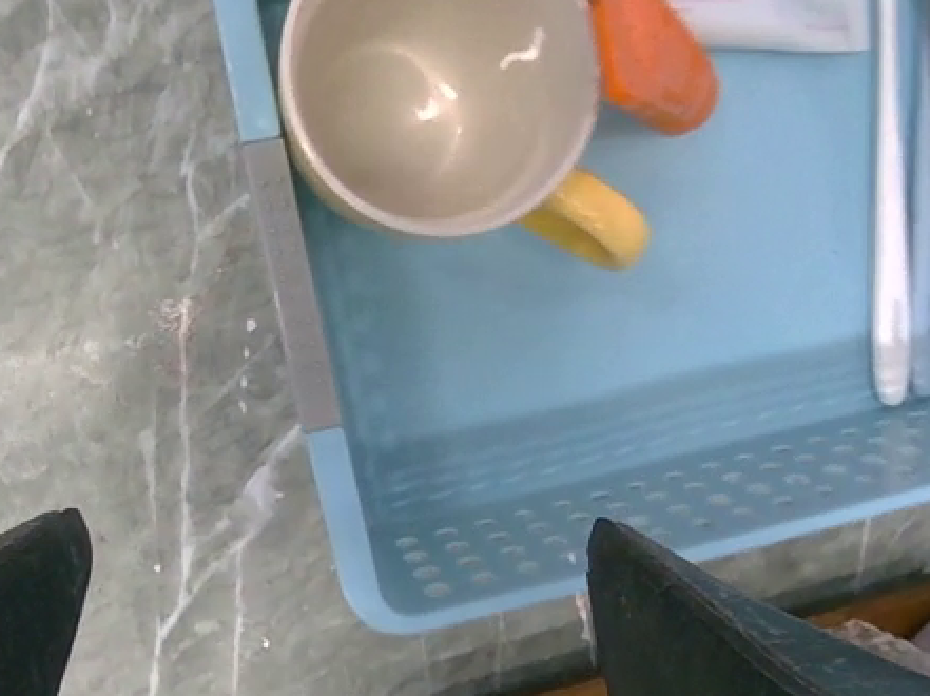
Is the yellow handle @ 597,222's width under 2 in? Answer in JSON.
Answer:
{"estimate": true}
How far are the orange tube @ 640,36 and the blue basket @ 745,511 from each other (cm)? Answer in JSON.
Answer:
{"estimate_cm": 15.3}
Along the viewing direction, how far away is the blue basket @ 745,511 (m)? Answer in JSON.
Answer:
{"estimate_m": 0.294}
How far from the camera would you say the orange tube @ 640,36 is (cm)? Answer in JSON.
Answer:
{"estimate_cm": 22.3}
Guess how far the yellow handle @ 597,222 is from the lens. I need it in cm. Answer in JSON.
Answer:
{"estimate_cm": 24.4}
